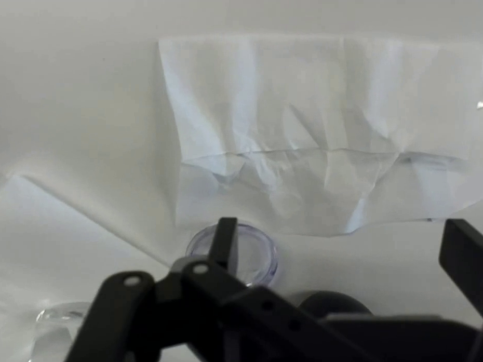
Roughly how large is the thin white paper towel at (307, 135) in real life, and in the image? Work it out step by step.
Physical span ≈ 22.4 cm
Endpoints: (178, 135), (471, 135)
Span in the image = 471 − 178 = 293 px
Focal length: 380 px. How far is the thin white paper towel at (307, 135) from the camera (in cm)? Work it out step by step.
Distance = focal length × physical span / span in the image = 380 × 22.4 / 293 = 29.1 cm
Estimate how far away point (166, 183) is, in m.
0.294
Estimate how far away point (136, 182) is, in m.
0.290
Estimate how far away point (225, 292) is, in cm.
10.2
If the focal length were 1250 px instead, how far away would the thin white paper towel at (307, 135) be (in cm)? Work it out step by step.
Distance = focal length × physical span / span in the image = 1250 × 22.4 / 293 = 95.6 cm
